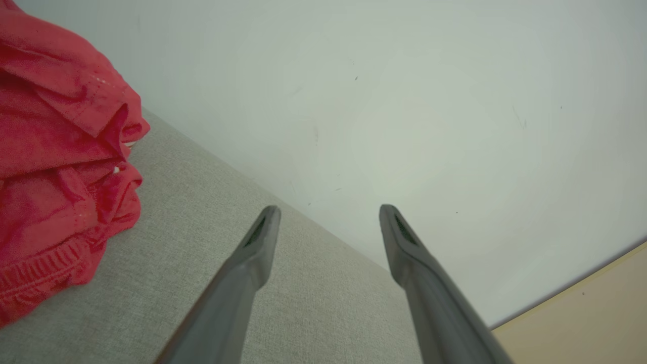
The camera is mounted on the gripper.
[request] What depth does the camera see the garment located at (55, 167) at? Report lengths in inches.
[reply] 5.8in
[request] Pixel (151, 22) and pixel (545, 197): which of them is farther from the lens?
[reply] pixel (545, 197)
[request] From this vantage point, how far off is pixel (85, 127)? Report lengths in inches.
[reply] 5.2in
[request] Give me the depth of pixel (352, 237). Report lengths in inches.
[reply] 32.5in
